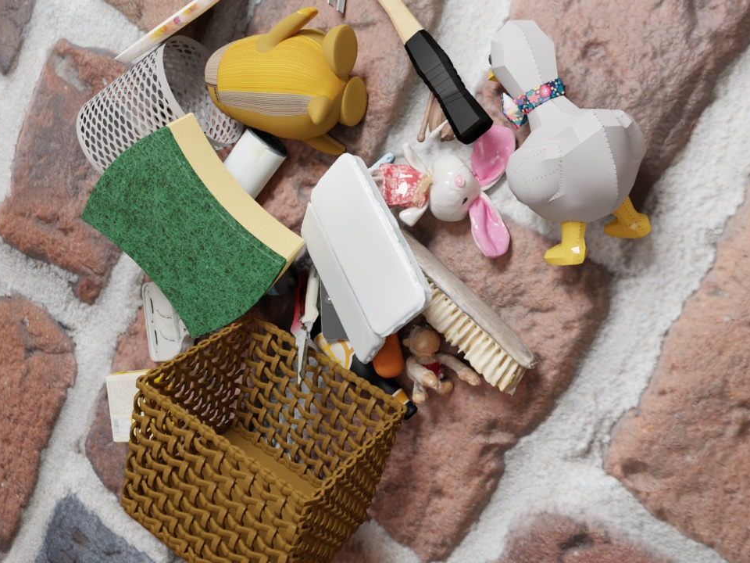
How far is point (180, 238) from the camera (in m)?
0.900
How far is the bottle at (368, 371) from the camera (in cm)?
94.1
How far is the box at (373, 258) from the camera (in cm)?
85.0
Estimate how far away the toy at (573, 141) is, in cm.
76.2
